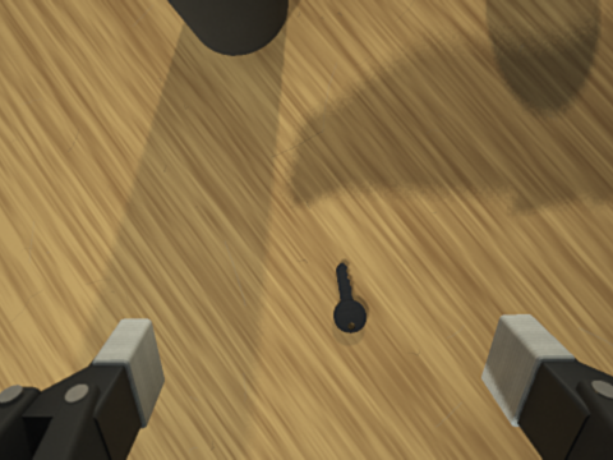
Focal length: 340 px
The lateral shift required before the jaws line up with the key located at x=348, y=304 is two centimetres right.
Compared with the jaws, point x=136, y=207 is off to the left.
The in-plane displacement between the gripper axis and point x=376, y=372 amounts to four centimetres right and seven centimetres down.
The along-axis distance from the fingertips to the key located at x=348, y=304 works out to seven centimetres.
